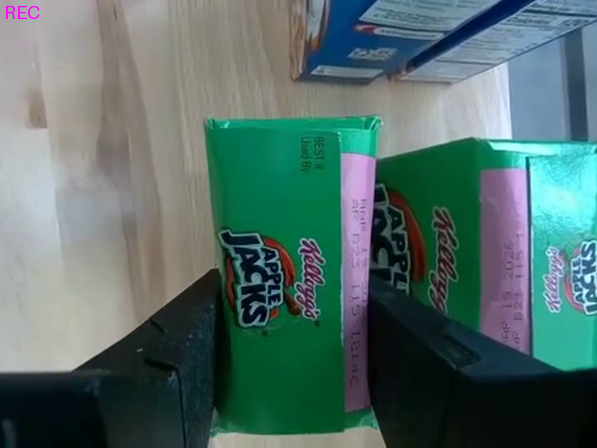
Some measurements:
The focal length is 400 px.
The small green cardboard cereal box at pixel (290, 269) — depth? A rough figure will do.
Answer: It's roughly 9 cm from the lens.
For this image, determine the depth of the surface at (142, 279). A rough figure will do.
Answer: Approximately 24 cm.
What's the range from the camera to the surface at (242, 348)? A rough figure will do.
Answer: I'd estimate 9 cm.
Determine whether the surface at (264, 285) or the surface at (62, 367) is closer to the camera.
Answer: The surface at (264, 285).
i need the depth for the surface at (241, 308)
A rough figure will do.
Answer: 9 cm, roughly.
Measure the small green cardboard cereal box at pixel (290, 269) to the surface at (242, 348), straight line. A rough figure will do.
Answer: Around 2 cm.
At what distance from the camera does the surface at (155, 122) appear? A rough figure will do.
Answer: It's about 24 cm away.
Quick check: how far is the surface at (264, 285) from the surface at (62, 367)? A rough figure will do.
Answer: approx 20 cm
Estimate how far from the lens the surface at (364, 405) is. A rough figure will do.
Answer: Around 9 cm.
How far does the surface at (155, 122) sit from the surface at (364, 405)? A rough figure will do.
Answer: They're about 20 cm apart.
